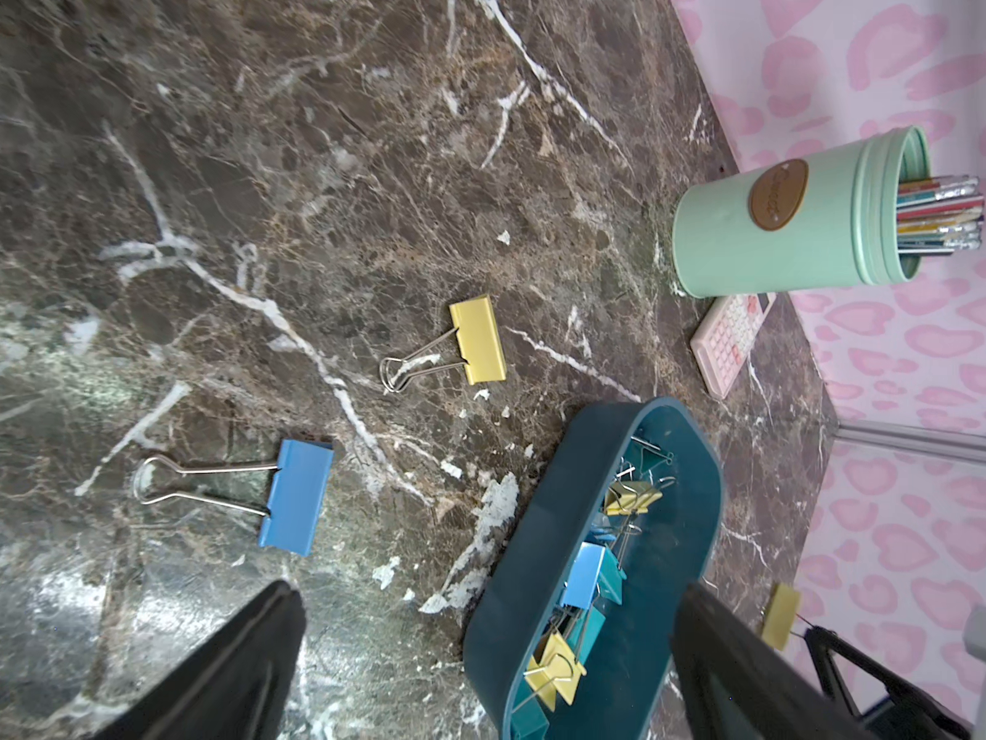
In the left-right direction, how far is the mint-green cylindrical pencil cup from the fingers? Right 243 mm.
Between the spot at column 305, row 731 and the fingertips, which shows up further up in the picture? The fingertips.
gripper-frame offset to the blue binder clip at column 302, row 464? Left 91 mm, down 46 mm and forward 104 mm.
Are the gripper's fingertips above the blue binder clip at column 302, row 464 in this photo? No.
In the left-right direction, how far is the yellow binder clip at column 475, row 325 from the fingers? Left 6 mm.
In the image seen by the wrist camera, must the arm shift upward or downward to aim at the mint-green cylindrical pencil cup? Up.
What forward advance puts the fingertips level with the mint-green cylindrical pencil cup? 265 mm.
